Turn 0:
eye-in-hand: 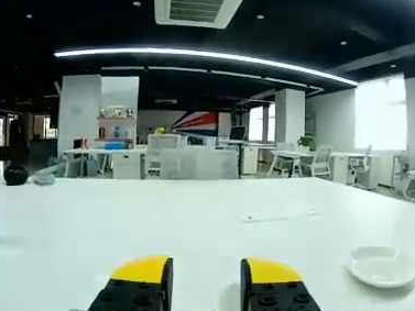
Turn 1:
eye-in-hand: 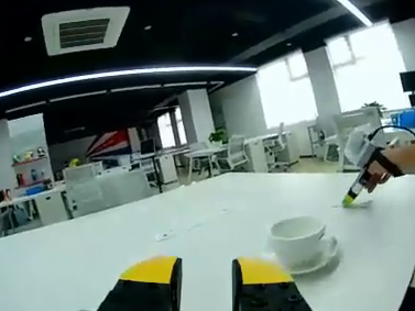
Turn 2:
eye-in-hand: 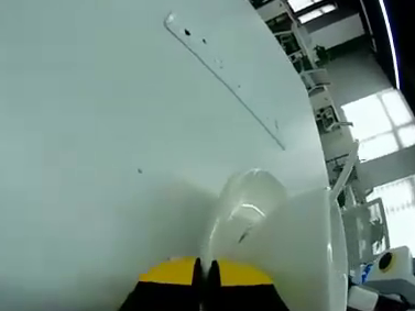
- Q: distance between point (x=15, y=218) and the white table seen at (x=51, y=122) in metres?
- 0.06 m
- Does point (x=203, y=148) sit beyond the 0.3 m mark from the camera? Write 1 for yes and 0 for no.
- 0
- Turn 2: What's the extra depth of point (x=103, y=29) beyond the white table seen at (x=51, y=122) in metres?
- 0.05 m
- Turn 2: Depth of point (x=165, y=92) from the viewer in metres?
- 0.20 m
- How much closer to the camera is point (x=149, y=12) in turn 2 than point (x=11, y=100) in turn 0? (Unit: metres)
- 3.82 m
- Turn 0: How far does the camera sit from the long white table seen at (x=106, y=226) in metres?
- 0.52 m
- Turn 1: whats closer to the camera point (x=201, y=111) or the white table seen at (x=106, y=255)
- the white table seen at (x=106, y=255)
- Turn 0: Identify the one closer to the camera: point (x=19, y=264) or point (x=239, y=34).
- point (x=19, y=264)
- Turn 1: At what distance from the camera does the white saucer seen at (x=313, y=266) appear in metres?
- 0.33 m
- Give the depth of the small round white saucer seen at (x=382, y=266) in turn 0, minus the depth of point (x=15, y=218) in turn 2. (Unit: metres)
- 0.23 m
